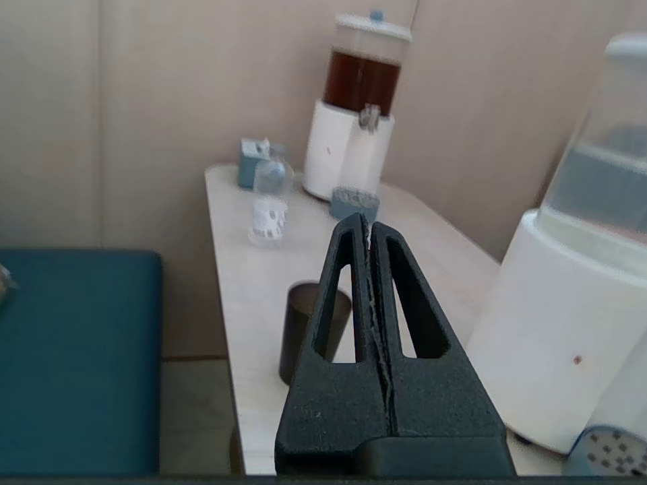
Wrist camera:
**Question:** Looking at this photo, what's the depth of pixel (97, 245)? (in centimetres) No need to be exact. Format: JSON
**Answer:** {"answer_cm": 134}

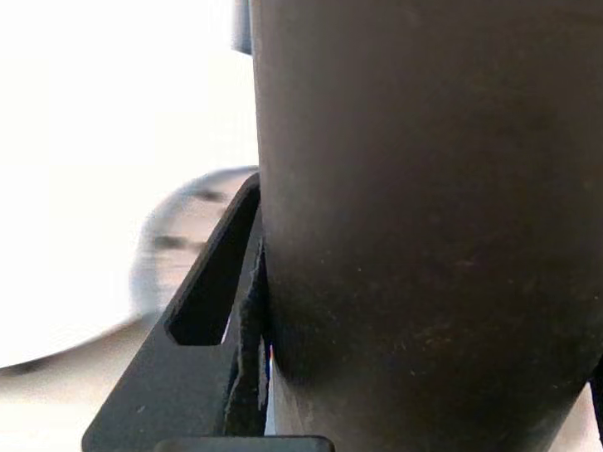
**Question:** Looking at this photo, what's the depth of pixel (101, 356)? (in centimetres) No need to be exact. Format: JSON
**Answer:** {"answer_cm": 25}

